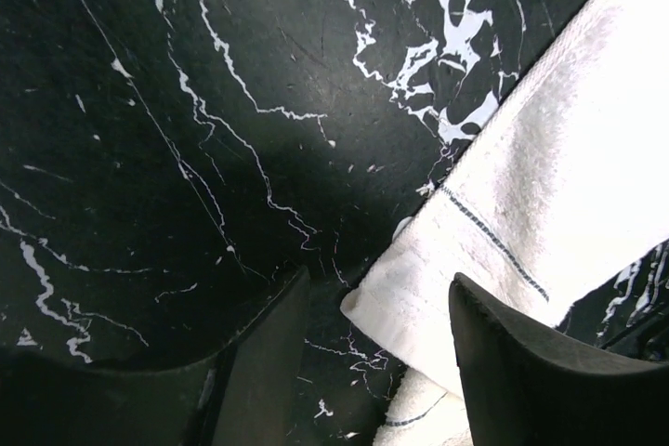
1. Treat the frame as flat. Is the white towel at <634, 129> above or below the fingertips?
Above.
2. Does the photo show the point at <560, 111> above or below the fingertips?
Above.
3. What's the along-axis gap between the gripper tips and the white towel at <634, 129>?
Roughly 7.4 centimeters.
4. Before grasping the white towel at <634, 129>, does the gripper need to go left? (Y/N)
N.
